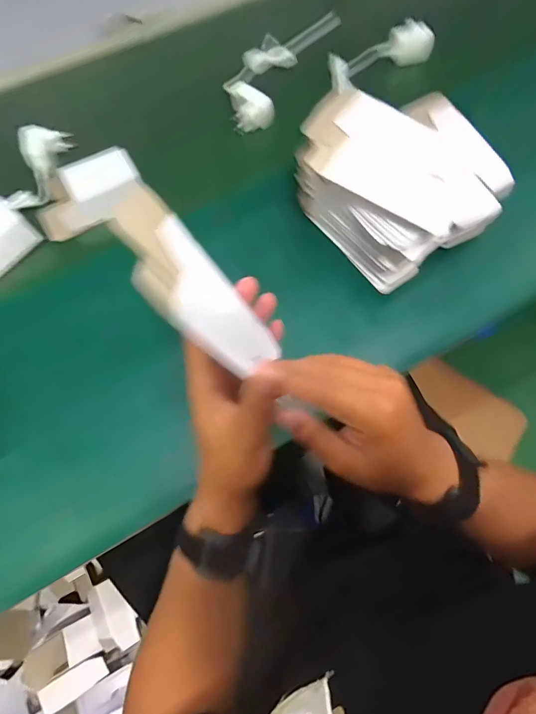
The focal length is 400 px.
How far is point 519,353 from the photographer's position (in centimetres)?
121.4

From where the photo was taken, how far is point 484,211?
488mm

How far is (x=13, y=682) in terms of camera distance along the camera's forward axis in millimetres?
771

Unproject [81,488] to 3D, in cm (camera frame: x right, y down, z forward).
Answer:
(-26.1, 18.4, 55.4)

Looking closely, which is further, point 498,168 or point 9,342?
point 9,342

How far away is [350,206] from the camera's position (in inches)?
17.93

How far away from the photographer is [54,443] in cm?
55.3

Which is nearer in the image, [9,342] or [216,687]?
[216,687]

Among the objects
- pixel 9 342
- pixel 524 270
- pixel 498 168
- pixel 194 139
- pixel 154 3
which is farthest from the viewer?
pixel 524 270

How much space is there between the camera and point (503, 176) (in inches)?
19.53

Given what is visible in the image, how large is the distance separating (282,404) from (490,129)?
126.0 centimetres

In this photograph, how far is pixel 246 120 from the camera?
0.611 metres

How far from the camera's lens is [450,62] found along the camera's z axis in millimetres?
1059

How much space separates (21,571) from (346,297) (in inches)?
20.74

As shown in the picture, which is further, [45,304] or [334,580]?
[45,304]

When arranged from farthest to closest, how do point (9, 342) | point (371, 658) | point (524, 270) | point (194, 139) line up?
point (524, 270), point (194, 139), point (9, 342), point (371, 658)

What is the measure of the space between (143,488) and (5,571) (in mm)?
190

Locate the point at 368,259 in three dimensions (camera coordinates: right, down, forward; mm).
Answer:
(127, -122, 497)

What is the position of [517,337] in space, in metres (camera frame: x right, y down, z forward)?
(0.755, -0.060, 1.198)

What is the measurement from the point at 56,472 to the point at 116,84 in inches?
23.59

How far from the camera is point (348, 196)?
44.7cm

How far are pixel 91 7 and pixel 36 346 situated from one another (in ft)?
2.502

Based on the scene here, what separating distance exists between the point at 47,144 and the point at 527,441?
1500mm
